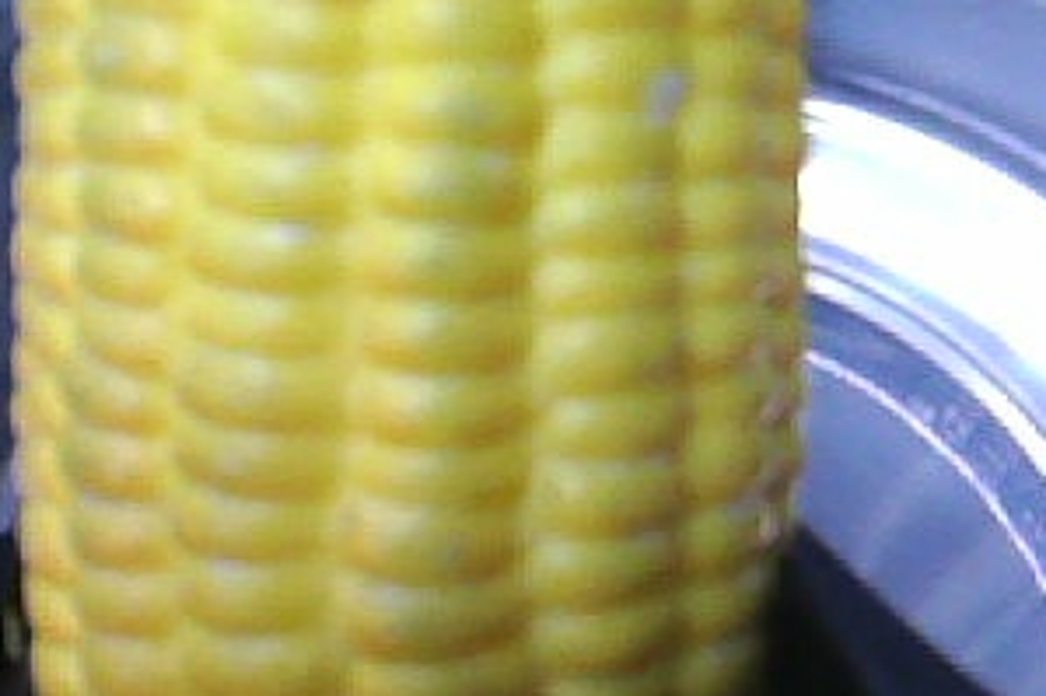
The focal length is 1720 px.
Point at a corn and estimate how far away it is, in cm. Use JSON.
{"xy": [407, 243], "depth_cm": 8.4}
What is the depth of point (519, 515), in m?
0.085
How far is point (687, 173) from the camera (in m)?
0.086
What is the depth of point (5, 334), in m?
0.213
